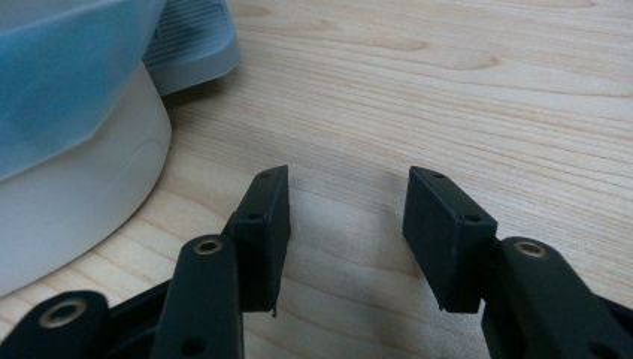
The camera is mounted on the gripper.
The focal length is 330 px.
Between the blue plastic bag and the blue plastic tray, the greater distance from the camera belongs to the blue plastic tray.
